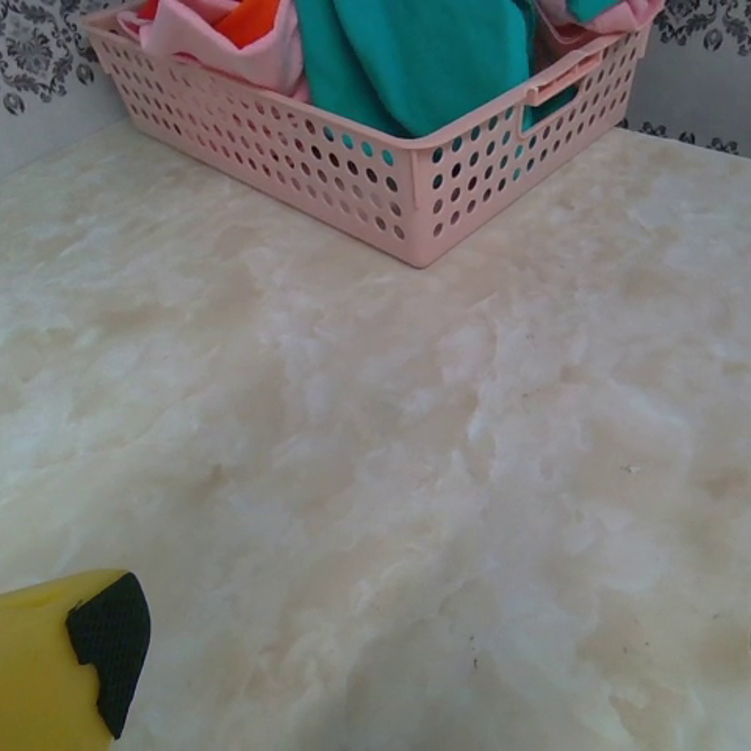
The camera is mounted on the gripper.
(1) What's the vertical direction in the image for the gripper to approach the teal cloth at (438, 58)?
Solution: up
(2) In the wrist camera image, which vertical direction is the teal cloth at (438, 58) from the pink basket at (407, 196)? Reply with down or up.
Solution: up
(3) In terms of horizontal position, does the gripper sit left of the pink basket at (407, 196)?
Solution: no
